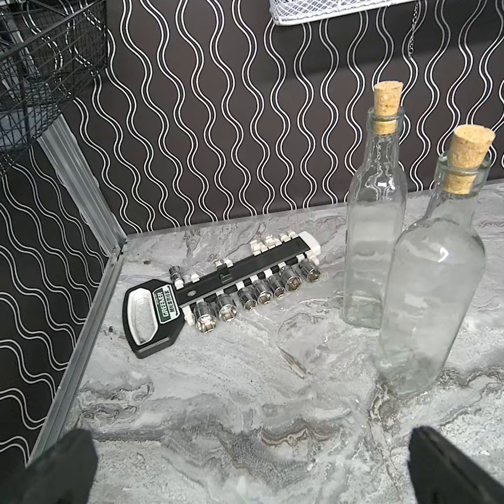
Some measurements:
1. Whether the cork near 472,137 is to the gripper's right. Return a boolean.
True
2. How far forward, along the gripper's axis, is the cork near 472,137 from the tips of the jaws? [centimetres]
Approx. 14.6 centimetres
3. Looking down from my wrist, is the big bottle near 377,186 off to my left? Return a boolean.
False
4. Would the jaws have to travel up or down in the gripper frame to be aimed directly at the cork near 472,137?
Up
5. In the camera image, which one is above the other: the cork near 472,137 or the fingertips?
The cork near 472,137
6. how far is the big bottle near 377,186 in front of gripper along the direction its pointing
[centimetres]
Approx. 24.3 centimetres
